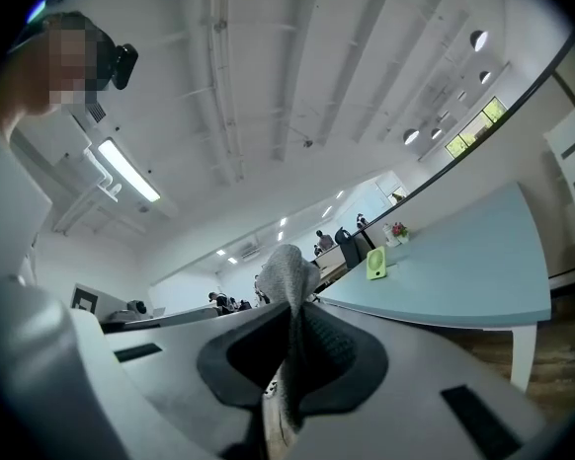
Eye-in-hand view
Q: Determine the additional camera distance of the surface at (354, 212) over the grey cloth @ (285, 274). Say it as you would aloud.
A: Seventeen feet.
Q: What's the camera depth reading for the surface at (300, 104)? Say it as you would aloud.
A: Eight feet.
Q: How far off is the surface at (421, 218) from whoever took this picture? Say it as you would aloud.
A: Three feet.
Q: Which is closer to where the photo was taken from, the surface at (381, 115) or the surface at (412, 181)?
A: The surface at (381, 115).
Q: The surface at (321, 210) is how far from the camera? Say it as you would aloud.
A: Nineteen feet.
